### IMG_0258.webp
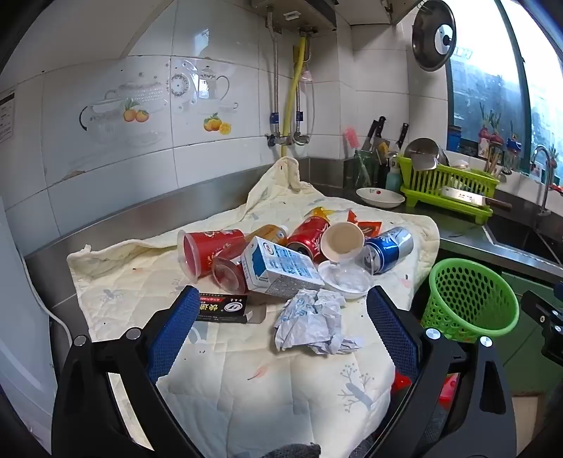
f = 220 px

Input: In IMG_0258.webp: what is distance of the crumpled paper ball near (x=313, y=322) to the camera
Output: The depth is 21.6 cm.
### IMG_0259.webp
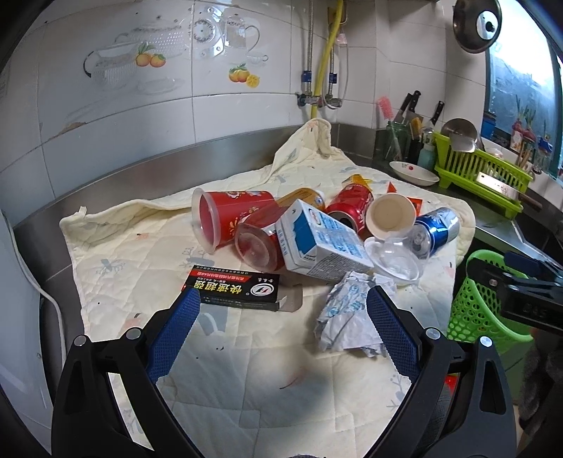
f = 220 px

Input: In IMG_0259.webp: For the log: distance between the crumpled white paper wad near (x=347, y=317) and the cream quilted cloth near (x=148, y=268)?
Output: I get 26.5 cm.
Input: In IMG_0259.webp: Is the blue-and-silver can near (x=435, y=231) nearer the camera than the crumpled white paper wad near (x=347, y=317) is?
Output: No.
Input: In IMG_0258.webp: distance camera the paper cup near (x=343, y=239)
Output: I'd estimate 37.0 cm.
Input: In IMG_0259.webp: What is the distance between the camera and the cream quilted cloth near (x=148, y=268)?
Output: Somewhere near 26.3 cm.
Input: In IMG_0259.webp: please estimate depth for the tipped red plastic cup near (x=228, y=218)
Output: The tipped red plastic cup near (x=228, y=218) sits about 27.6 cm away.
